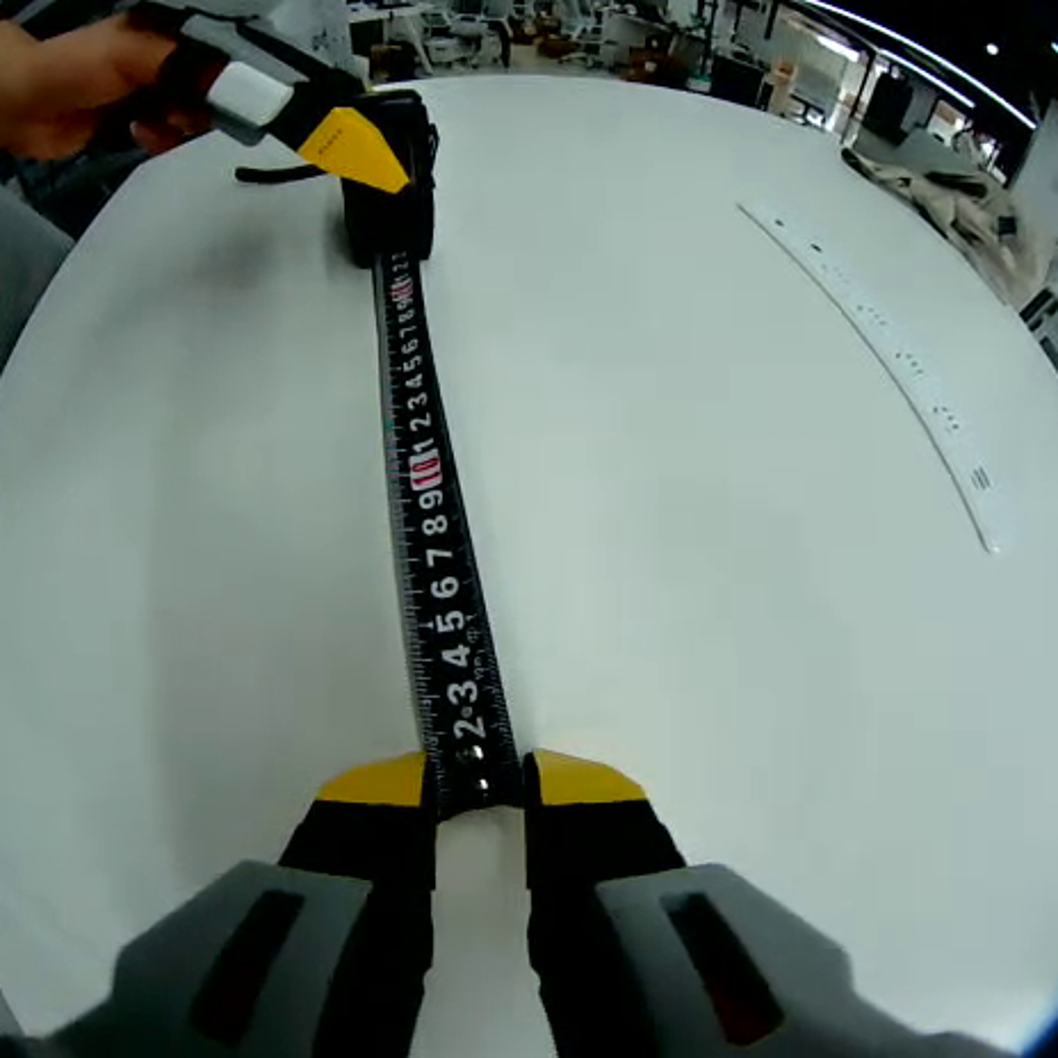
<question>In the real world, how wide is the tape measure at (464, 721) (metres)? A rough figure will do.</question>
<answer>Approximately 0.02 metres.</answer>
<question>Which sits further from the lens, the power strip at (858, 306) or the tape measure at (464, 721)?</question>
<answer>Farther: the power strip</answer>
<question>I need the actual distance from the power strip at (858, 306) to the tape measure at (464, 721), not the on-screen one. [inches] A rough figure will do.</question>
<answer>My estimate is 13 inches.</answer>
